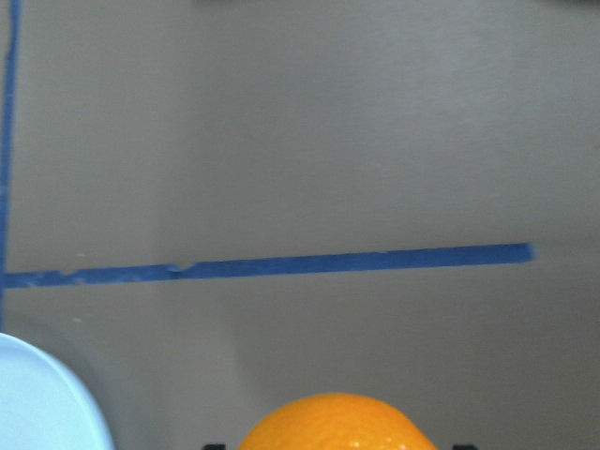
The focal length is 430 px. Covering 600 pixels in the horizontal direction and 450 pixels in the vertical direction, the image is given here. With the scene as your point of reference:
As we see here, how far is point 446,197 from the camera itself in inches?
9.51

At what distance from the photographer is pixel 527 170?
0.769 ft

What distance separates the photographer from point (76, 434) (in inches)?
10.26

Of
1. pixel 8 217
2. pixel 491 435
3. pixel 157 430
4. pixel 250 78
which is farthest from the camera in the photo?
pixel 8 217

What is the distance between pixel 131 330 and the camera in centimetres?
26.8

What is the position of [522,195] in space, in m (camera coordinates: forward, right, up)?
(0.233, 0.119, 0.015)

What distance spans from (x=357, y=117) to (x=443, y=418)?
173 millimetres

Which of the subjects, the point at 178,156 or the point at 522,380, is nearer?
the point at 522,380

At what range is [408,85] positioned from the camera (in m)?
0.257

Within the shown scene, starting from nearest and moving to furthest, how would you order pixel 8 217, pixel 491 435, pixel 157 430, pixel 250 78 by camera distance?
pixel 491 435
pixel 157 430
pixel 250 78
pixel 8 217

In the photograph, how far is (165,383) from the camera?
256 millimetres

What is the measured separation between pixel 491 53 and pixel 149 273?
24.3 centimetres

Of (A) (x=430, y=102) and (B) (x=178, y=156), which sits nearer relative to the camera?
(A) (x=430, y=102)

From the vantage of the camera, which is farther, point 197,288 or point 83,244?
point 83,244

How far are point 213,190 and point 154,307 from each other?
0.081m

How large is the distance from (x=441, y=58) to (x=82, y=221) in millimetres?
251

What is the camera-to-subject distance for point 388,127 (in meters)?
0.256

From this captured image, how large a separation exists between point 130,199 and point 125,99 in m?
0.072

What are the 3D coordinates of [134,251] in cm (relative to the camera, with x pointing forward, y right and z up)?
(27.8, -10.7, -1.8)

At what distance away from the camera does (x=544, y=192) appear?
231mm

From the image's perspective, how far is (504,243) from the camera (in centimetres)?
23.1

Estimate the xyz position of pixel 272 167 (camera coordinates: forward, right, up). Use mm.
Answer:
(268, -18, 35)
